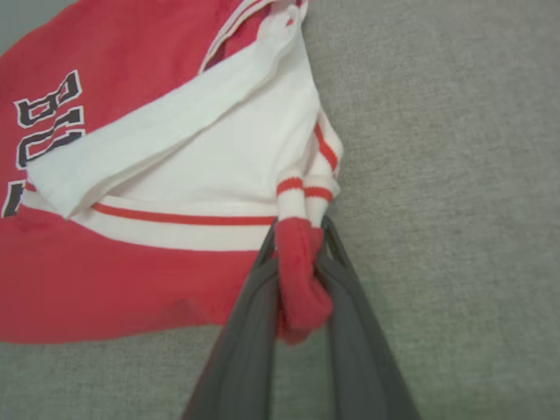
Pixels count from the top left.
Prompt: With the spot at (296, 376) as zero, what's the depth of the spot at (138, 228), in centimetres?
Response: about 2.5 cm

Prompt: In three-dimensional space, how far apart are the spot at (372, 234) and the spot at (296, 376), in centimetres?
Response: about 5.9 cm

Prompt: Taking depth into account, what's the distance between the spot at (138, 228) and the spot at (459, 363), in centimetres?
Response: about 13.3 cm

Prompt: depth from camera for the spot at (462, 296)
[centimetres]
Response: about 9.4 cm

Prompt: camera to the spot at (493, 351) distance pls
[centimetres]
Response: about 8.7 cm

